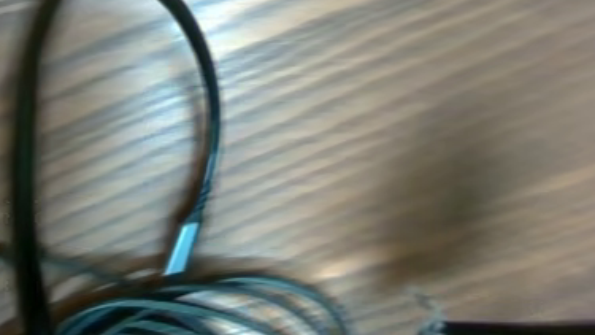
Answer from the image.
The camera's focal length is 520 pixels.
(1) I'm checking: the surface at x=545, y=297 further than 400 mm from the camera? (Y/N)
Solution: N.
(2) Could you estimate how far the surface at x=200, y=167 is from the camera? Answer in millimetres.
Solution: I'd say 188 mm.
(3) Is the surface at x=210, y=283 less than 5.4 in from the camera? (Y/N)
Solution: N.
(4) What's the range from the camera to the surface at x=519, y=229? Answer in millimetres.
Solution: Approximately 251 mm.
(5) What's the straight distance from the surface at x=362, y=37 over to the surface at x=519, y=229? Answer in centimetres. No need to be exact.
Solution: I get 12 cm.
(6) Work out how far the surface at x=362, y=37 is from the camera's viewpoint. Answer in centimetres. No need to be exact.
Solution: About 20 cm from the camera.
